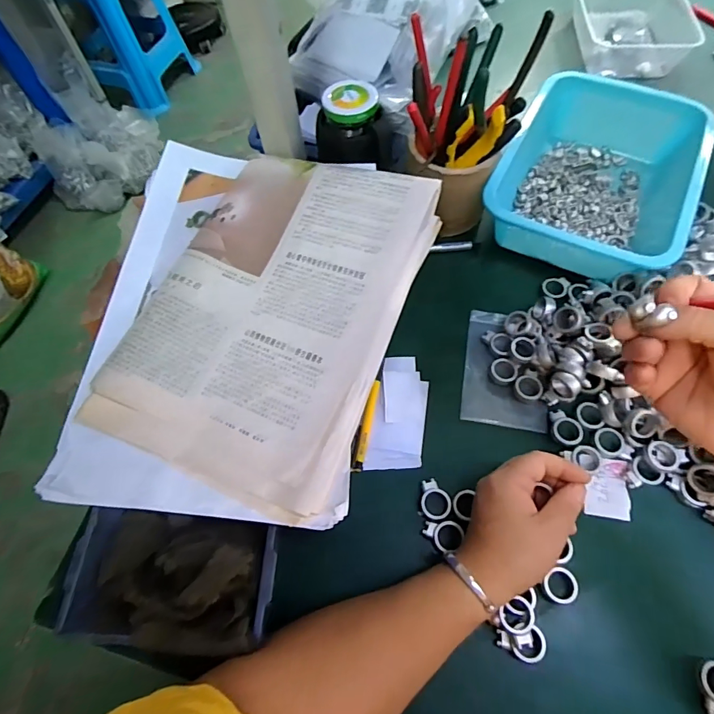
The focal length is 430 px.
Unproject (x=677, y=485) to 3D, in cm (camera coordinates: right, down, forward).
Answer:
(27.4, 11.0, 36.5)

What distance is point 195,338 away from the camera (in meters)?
0.345

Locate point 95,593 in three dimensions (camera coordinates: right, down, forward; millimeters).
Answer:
(-199, 180, 324)

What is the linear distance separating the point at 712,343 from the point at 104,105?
1812mm

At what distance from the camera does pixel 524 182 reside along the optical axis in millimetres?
527

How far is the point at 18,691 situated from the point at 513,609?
133.3 cm

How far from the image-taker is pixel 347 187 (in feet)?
1.199

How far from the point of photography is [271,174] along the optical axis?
1.282 ft

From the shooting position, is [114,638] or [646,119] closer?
[114,638]

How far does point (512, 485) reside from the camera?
30.7 cm

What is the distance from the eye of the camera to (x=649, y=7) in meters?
0.680

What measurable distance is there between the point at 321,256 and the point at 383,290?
2.48 inches

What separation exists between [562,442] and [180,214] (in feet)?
1.341

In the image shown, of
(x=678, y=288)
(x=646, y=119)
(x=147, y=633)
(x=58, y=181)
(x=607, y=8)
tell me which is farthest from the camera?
(x=58, y=181)

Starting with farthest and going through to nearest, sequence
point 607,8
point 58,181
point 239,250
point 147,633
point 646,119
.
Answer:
point 58,181
point 607,8
point 646,119
point 239,250
point 147,633

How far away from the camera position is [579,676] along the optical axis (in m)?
0.313

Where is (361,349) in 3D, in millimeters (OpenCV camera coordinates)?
(3, -5, 317)

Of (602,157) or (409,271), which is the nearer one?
(409,271)

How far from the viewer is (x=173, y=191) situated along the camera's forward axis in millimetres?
401

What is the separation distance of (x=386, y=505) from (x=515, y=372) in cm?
18.0

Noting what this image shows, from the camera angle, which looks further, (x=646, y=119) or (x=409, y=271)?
(x=646, y=119)

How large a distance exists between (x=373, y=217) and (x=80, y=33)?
211.4cm

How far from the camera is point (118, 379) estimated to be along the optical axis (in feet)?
1.075
